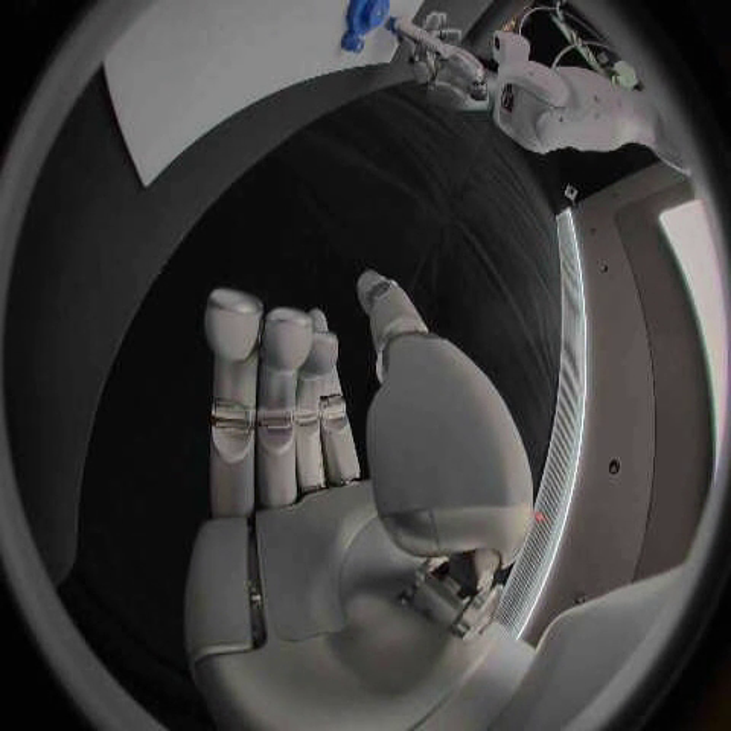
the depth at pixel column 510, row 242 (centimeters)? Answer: Roughly 102.1 centimeters.
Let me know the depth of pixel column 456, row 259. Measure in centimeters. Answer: Roughly 83.4 centimeters.
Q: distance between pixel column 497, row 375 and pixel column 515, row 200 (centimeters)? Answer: Roughly 119.0 centimeters.
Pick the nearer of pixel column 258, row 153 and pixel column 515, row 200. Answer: Pixel column 258, row 153.
